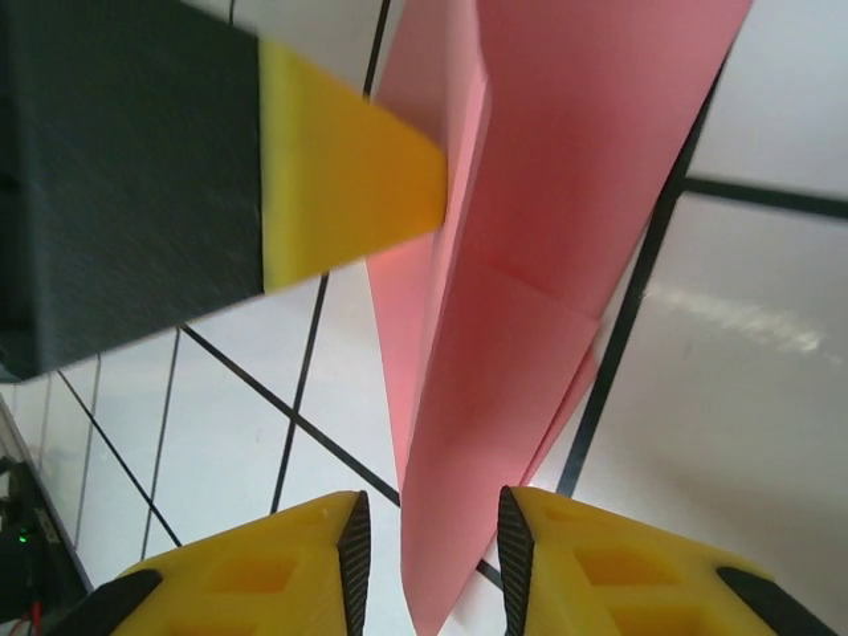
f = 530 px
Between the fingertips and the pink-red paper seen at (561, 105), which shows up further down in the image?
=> the fingertips
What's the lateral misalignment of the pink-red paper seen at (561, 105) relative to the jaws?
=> right by 2.9 cm
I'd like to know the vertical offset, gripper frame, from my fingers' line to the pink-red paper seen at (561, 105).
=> up by 6.4 cm
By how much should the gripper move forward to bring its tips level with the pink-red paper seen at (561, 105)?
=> about 6.0 cm
